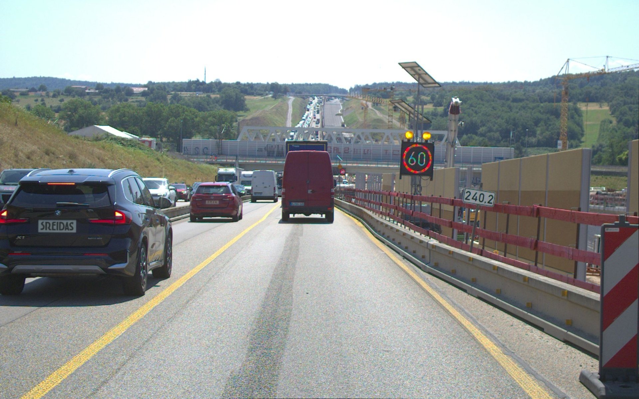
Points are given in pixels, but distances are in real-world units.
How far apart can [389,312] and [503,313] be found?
4.30ft

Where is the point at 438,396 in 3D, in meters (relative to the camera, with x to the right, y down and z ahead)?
(0.86, 1.43, 8.14)

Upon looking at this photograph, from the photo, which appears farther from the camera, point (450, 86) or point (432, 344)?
point (450, 86)

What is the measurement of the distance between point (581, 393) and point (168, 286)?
8.68 metres

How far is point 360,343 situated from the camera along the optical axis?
10.9 meters

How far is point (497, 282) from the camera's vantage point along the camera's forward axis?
14409mm

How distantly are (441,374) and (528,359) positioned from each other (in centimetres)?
107

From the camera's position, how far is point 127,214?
529 inches

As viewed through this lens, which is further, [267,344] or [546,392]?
[267,344]

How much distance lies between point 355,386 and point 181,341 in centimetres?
273

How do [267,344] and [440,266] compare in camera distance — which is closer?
[267,344]

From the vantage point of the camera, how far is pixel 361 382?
8.62m

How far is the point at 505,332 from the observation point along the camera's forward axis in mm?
11445

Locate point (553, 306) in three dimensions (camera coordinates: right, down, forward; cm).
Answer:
(243, 113, 1176)

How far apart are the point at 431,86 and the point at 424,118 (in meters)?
1.74

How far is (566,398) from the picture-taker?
803cm

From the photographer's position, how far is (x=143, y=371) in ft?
29.5

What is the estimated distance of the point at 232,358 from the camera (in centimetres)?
966

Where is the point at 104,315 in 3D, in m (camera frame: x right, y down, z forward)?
(-2.35, 1.31, 12.56)

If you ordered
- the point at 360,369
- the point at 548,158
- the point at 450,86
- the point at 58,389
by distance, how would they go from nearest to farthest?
1. the point at 58,389
2. the point at 360,369
3. the point at 548,158
4. the point at 450,86

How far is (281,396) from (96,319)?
4667mm

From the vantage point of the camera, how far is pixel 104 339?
10653 millimetres

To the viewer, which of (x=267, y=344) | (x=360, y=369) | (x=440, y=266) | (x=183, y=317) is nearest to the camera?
(x=360, y=369)
